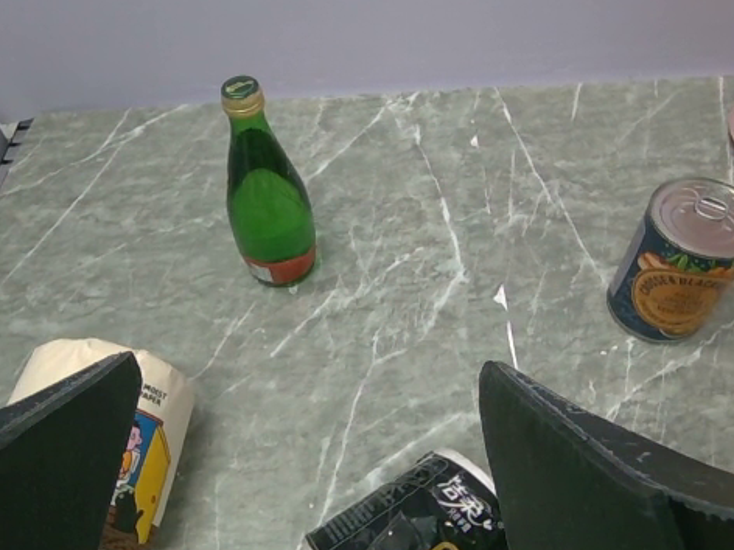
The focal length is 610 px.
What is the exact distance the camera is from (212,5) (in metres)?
0.61

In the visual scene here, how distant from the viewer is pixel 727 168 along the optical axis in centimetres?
60.1

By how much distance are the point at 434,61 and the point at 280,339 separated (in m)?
0.36

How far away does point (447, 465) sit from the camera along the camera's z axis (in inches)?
13.43

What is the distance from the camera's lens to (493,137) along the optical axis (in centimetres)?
63.9

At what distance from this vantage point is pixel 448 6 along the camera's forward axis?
626mm

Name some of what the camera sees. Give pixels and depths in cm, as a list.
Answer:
- green bottle (266,188): 45.2 cm
- tin can (689,260): 41.0 cm
- printed wrapped pack (154,452): 36.8 cm

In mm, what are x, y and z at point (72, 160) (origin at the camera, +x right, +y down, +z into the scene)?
(-320, -124, 645)

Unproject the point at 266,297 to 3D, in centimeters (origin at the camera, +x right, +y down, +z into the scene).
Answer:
(-8.7, 2.0, 52.5)

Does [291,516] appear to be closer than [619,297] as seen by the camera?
Yes

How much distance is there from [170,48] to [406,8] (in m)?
0.25

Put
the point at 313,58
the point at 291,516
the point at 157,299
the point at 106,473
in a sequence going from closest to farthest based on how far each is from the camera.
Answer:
the point at 106,473
the point at 291,516
the point at 157,299
the point at 313,58

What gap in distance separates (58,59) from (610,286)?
23.82 inches

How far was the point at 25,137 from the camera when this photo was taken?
67.6cm

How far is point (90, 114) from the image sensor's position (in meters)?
0.70

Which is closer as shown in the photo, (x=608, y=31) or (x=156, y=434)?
(x=156, y=434)

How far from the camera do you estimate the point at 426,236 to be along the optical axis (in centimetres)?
56.1

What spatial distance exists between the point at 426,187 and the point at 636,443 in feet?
1.69
